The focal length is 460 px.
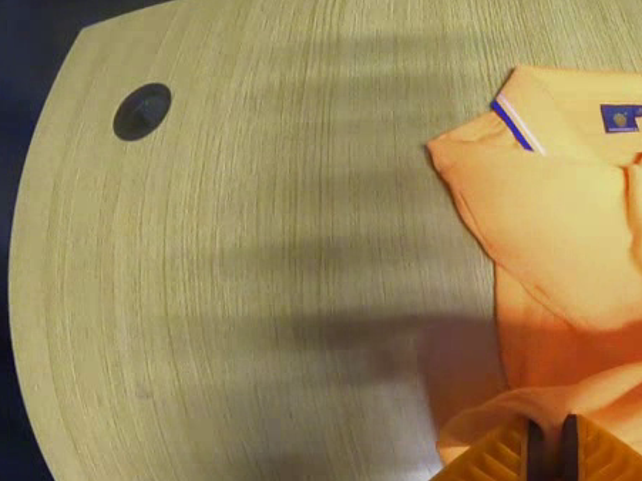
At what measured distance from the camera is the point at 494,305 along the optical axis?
27.5 cm

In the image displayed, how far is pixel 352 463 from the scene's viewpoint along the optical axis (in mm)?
263

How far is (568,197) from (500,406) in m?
0.199

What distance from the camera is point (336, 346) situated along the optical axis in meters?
0.286

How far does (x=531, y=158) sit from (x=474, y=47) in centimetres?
12.8

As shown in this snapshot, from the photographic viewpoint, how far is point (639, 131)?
28.3cm

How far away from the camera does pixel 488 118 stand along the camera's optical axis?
0.306m

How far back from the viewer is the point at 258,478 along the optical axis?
0.274 metres

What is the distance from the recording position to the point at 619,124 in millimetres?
288

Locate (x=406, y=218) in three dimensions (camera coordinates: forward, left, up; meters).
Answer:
(0.301, -0.057, 0.017)

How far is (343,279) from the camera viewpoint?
298 mm

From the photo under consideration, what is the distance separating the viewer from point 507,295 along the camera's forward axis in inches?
10.79

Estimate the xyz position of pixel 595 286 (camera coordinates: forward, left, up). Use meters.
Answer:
(0.261, -0.180, -0.037)

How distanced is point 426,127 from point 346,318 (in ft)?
0.532

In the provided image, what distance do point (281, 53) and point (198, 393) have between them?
0.982 ft

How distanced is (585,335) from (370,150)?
0.210m

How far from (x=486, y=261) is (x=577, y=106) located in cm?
16.2

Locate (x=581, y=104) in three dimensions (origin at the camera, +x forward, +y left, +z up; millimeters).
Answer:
(297, -194, 125)
